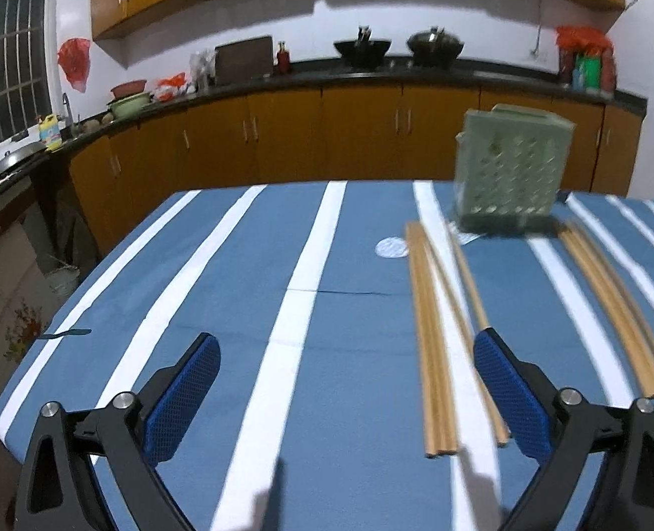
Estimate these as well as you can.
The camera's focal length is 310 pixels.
Checking the green perforated utensil holder at (511, 174) against the point at (315, 80), the farther from the camera turns out to be the point at (315, 80).
The depth of the point at (326, 38) is 155.9 centimeters.
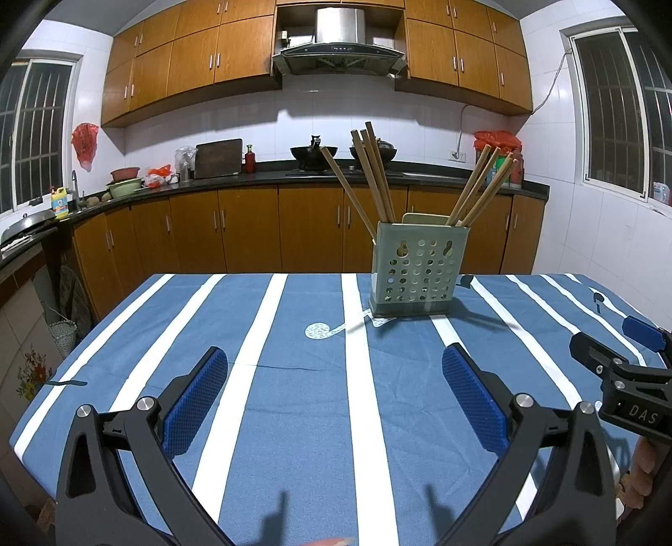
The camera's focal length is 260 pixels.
Checking the table run wooden kitchen cabinets at (253, 231) against the grey-green perforated utensil holder at (417, 270), the farther from the camera turns out to be the table run wooden kitchen cabinets.
The depth of the point at (164, 230) is 148.6 centimeters.
